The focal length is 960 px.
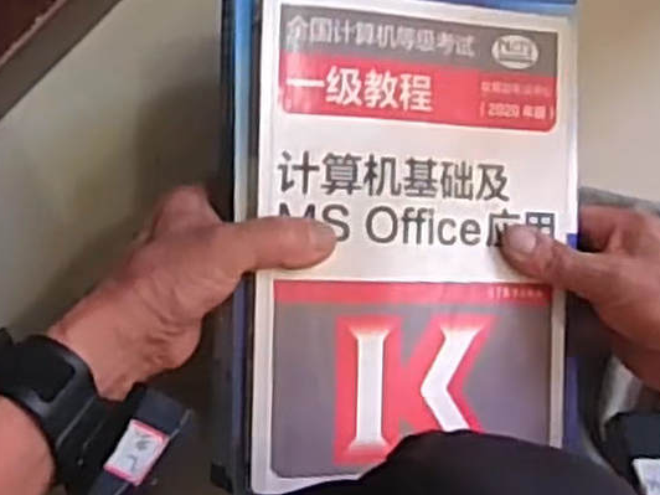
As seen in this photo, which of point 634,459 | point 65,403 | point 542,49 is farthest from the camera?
point 542,49

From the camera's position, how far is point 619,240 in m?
0.55

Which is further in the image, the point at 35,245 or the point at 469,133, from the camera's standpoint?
the point at 35,245

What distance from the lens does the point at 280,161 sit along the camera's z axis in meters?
0.48

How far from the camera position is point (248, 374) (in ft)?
1.57

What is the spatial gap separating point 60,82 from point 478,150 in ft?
0.93

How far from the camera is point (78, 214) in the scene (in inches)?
24.73

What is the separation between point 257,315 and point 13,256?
9.34 inches

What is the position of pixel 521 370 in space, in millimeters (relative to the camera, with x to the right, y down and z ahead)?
(105, 67, 549)

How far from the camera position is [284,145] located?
1.582 ft

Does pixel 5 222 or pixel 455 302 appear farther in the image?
pixel 5 222

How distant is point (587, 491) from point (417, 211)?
222 mm

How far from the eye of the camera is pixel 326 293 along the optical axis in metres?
0.49

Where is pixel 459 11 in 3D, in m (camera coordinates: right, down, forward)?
(0.070, -0.128, 0.526)

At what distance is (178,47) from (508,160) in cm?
23.3

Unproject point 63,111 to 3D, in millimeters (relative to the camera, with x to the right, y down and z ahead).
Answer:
(-179, -92, 628)

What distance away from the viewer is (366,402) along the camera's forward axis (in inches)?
19.62

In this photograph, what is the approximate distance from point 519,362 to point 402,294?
86 millimetres

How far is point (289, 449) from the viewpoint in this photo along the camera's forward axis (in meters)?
0.48

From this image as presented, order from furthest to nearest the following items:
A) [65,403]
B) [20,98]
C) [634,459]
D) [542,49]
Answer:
[20,98] > [542,49] > [634,459] > [65,403]

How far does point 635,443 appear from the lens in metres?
0.48

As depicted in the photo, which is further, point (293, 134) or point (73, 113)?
point (73, 113)

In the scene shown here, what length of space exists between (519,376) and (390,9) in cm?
21.3
